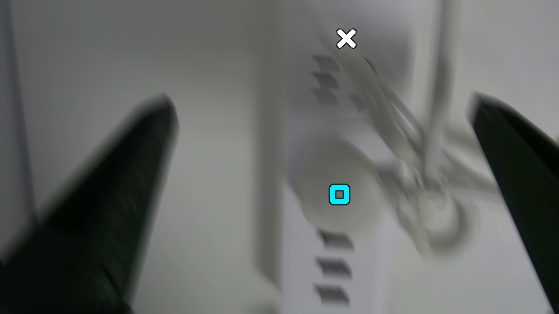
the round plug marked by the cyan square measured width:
3.2 centimeters
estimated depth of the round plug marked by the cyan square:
15.5 centimeters
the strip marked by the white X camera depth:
14.7 centimeters
